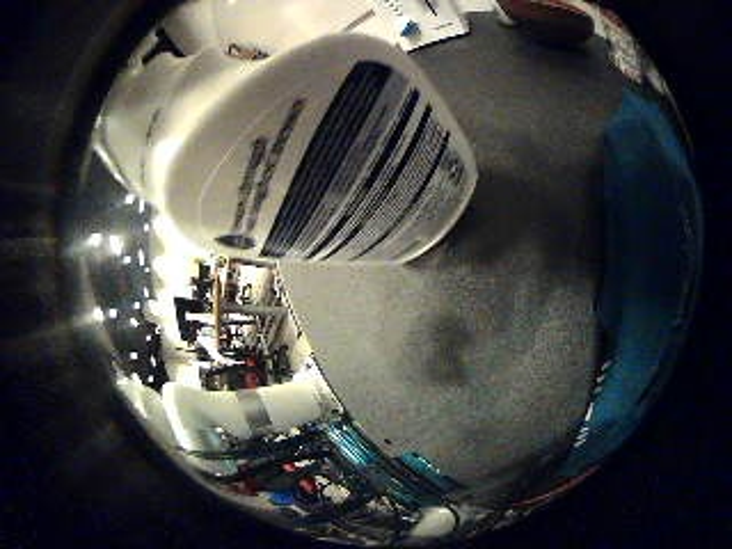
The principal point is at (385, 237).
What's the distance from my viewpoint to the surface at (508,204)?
approx. 11.6 centimetres
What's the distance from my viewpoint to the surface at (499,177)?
approx. 12.5 centimetres
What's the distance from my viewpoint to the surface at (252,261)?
approx. 187.3 centimetres
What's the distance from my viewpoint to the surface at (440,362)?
approx. 11.0 centimetres
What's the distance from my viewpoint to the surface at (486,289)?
approx. 11.0 centimetres
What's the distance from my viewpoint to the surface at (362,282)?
approx. 17.5 centimetres
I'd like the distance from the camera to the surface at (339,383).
approx. 15.3 centimetres
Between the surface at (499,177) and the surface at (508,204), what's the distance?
approx. 2.6 centimetres
